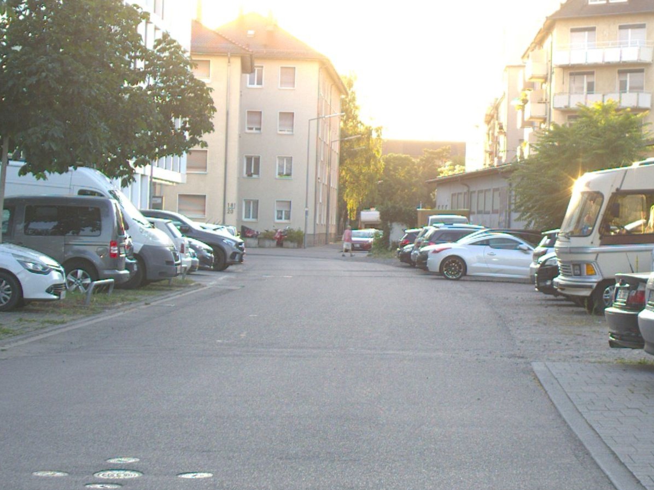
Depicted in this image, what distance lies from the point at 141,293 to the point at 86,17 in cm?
563

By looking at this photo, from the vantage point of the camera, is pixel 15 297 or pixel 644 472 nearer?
pixel 644 472

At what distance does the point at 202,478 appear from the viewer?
34.8 ft

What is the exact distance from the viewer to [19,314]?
26155 millimetres

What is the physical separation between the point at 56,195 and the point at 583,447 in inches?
866

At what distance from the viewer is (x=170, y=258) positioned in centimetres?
3804

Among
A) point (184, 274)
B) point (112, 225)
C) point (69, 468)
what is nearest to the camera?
point (69, 468)

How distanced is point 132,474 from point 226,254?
1580 inches

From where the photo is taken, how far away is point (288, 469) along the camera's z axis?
11.1m

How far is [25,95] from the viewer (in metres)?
30.3

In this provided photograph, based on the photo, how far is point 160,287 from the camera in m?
36.4

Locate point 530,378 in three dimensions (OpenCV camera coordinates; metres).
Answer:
(1.86, 1.21, 17.15)

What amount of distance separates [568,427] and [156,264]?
82.5 feet

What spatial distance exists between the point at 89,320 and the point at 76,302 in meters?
3.58

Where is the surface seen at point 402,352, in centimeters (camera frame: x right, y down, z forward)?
(82, 115, 2028)

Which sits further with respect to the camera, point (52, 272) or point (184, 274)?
point (184, 274)

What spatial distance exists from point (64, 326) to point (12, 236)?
187 inches

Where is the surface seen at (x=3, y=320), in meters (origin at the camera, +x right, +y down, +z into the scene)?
(-4.13, 0.96, 23.84)

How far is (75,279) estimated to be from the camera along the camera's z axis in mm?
28558

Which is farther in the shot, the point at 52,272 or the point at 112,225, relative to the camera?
the point at 112,225

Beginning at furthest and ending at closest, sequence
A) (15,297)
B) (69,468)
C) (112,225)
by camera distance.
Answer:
(112,225)
(15,297)
(69,468)

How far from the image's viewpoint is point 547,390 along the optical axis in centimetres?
1604

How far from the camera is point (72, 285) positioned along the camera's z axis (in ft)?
93.2
